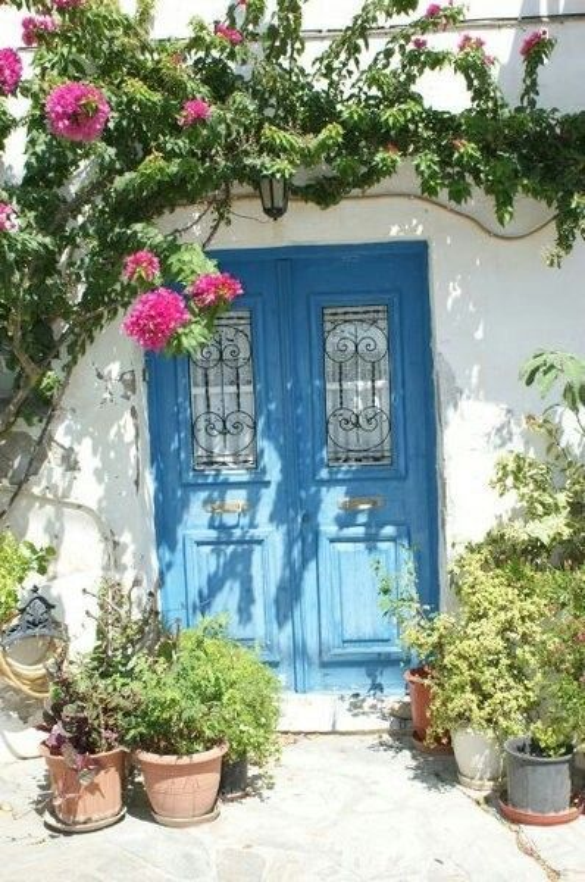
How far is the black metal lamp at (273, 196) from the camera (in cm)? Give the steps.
Edge pixels: (274, 176), (274, 220)
Actual size ≈ 21.9 cm
Size in pixels = 220 - 176 = 44 px
Focal length ≈ 1040 px
Depth = focal length × actual size / size in pixels = 1040 × 21.9 / 44 = 517.6 cm
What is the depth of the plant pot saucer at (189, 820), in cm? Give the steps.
Edge pixels: (154, 821), (220, 811)
Actual size ≈ 28.9 cm
Size in pixels = √((220 - 154)² + (821 - 811)²) = 67 px
Depth = focal length × actual size / size in pixels = 1040 × 28.9 / 67 = 448.6 cm
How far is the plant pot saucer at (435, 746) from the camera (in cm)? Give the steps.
Edge pixels: (411, 741), (452, 749)
Actual size ≈ 20.2 cm
Size in pixels = √((452 - 411)² + (749 - 741)²) = 42 px
Depth = focal length × actual size / size in pixels = 1040 × 20.2 / 42 = 500.2 cm
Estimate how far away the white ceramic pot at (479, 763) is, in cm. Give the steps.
Edge pixels: (476, 730), (476, 791)
Actual size ≈ 27.7 cm
Size in pixels = 791 - 730 = 61 px
Depth = focal length × actual size / size in pixels = 1040 × 27.7 / 61 = 472.3 cm
